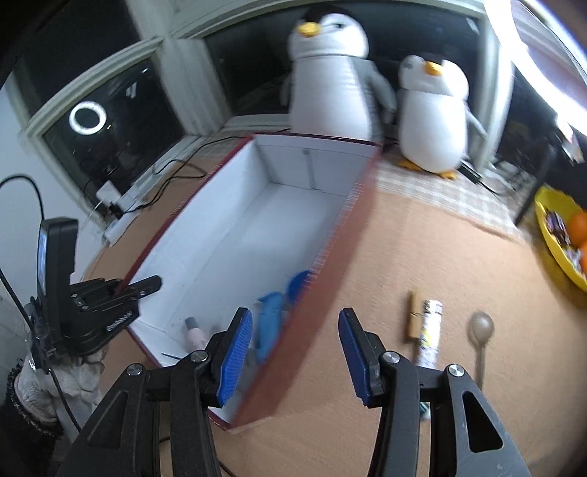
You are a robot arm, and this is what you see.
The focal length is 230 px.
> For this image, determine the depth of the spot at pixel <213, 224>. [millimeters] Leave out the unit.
299
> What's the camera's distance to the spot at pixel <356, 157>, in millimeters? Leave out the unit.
261
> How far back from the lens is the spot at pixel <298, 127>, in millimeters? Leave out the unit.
368
